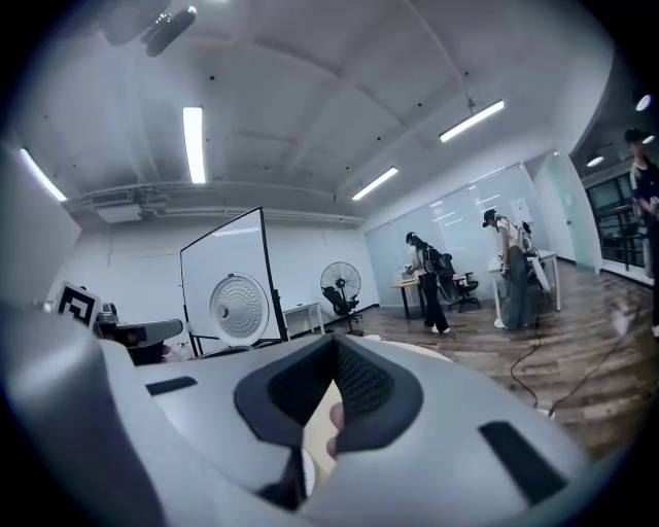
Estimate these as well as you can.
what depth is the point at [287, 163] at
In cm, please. About 299 cm
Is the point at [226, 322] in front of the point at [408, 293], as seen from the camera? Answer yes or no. Yes
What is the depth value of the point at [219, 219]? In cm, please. About 276 cm
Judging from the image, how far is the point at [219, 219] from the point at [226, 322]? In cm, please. About 323 cm
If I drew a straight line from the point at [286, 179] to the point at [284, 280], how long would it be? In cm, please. About 239 cm
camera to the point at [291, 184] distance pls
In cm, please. About 348 cm
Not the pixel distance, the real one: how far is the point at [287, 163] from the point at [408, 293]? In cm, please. About 420 cm
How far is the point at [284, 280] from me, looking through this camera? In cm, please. About 329 cm
